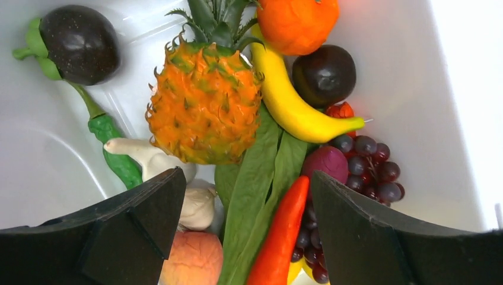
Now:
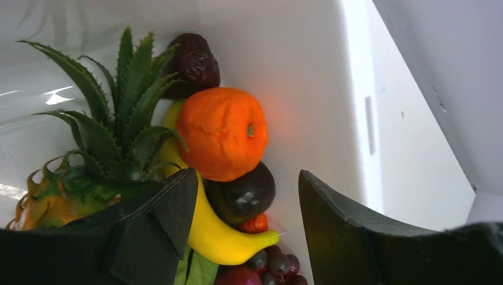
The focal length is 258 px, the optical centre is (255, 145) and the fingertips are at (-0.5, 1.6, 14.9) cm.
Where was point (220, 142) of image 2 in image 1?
[291, 6]
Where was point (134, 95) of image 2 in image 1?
out of view
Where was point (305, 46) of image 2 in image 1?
out of view
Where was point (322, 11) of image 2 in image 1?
out of view
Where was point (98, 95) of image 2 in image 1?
out of view
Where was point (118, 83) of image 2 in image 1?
out of view
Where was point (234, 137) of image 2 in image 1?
[303, 0]
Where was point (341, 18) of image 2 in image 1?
out of view
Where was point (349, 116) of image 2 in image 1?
out of view
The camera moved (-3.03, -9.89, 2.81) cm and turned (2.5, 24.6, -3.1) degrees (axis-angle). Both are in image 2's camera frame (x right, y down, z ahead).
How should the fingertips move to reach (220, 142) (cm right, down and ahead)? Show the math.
Same point in image 1: (291, 6)
Lens distortion: small
Without the rotation = (291, 6) rotated by (-2.5, -24.6, 3.1) degrees = (186, 16)
Parallax in y = 16 - 142 = -126 px
Pixels from centre = 16 - 145 = -129 px
Depth = (focal length × move down - pixels from centre × move ahead) / parallax = (258 × (-9.89) - (-129) × 2.81) / (-126) = (-2551.62 - (-362.49)) / (-126) = -2189.13 / (-126) = 17.4 cm
Right of the camera = (x - centre x) × depth / focal length = (220 - 255) × 17.4 / 258 = -2.4 cm
Down from the camera = (y - centre y) × depth / focal length = (142 - 145) × 17.4 / 258 = -0.2 cm
From the fingertips = (right, down, depth) - fingertips = (-2.4, -0.2, 17.4) - (-0.5, 1.6, 14.9) = (-1.9, -1.8, 2.5) cm
Between the fingers? no
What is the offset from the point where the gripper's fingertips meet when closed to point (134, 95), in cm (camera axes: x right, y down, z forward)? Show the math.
Same point in image 1: out of view, so can't triangulate
Depth by eye ≈ 15.8 cm
Right of the camera = (x - centre x) × depth / focal length = (134 - 255) × 15.8 / 258 = -7.4 cm
Down from the camera = (y - centre y) × depth / focal length = (95 - 145) × 15.8 / 258 = -3.1 cm
From the fingertips = (right, down, depth) - fingertips = (-7.4, -3.1, 15.8) - (-0.5, 1.6, 14.9) = (-6.9, -4.7, 0.9) cm
Between the fingers? no
